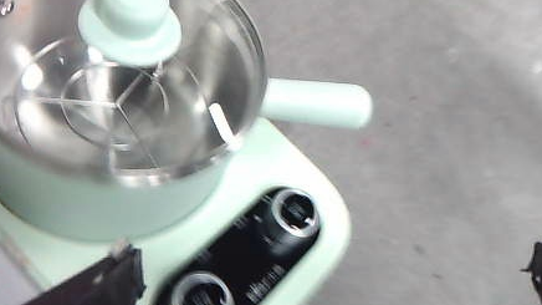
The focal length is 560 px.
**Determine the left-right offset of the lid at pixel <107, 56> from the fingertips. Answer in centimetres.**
11.5 cm to the left.

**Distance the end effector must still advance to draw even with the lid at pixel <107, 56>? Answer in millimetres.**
168 mm.

